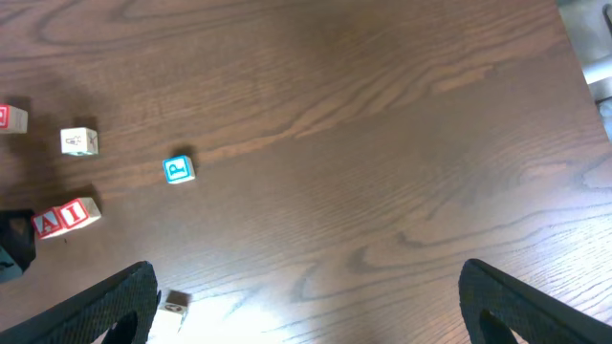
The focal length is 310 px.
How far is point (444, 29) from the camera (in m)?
0.497
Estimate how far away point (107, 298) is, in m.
0.073
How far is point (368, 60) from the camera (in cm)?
47.7
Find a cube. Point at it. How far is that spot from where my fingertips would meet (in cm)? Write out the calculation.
Where the fingertips would meet: pixel (302, 284), depth ≈ 9.5 cm
Cube: pixel (48, 222), depth ≈ 37.7 cm
Ahead = object depth − fingertip depth = 37.7 − 9.5 = 28.2 cm
Right of the fingertips ≈ -31.3 cm
Down from the fingertips ≈ 2.9 cm
Distance = √(ahead² + right² + down²) = √(28.2² + (-31.3)² + 2.9²) = 42.2 cm
